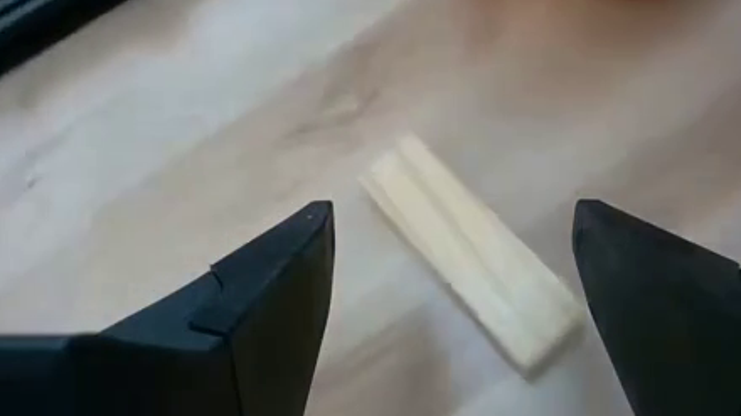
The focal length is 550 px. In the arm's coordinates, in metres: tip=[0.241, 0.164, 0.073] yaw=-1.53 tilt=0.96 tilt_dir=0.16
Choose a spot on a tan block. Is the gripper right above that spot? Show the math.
Tan block: at (474, 253)
Spot straight below the gripper: (470, 309)
Offset right in the image ≈ 0.002 m
Offset up in the image ≈ 0.016 m
Image right, in the arm's axes = (cos(yaw), sin(yaw)) = (cos(-1.53), sin(-1.53)) = (0.041, -0.999)
Image up, in the arm's axes = (-sin(yaw), cos(yaw)) = (0.999, 0.041)
Move = offset right × image right + offset up × image up = 0.002 × (0.041, -0.999) + 0.016 × (0.999, 0.041) = (0.016, -0.001) m
Target = tip + move = (0.241, 0.164) + (0.016, -0.001) = (0.257, 0.163) m
Distance to move = √(0.016² + (-0.001)²) = 0.016 m
Lined up (within 0.02 m)? 0.016 < 0.02, so yes
